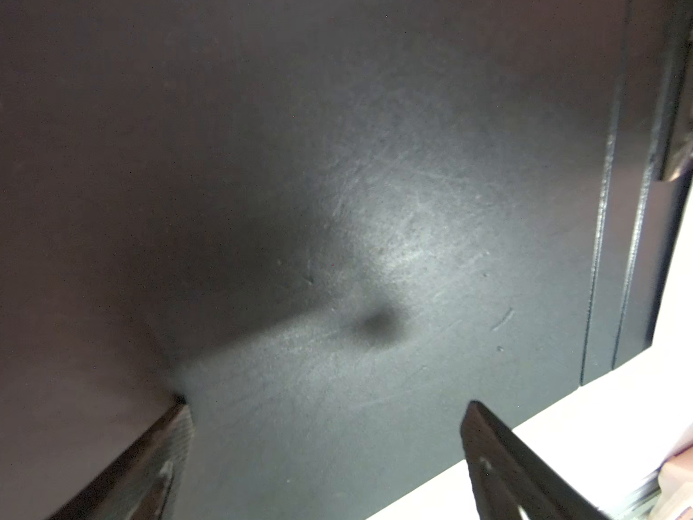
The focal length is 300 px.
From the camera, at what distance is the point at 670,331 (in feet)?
0.642

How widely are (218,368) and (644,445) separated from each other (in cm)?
34.7

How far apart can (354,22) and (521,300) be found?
0.113 meters

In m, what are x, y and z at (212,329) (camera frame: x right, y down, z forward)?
(-0.038, 0.018, 0.083)

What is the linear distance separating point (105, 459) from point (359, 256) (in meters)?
0.096

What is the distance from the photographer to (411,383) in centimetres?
12.5

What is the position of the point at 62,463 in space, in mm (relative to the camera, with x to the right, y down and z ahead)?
(-83, 56, 81)

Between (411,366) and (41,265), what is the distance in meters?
0.117

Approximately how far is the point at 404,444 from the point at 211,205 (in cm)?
13.0

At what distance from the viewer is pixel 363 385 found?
4.55 inches

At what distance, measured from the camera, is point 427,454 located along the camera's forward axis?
0.152m

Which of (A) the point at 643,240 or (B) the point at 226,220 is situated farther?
(A) the point at 643,240

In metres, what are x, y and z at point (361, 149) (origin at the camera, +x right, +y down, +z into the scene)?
(0.004, -0.027, 0.078)

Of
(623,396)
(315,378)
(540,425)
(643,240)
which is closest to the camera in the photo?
(315,378)

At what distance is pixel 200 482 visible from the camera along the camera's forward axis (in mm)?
103

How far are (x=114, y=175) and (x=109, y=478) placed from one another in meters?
0.062

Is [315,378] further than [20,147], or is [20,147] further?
[315,378]

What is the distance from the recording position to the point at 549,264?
0.413ft

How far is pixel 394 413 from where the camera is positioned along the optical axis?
129 mm

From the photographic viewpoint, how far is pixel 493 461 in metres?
0.082

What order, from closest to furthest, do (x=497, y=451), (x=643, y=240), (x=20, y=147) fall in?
(x=20, y=147), (x=497, y=451), (x=643, y=240)

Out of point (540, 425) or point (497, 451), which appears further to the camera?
point (540, 425)

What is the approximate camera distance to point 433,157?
8.7cm
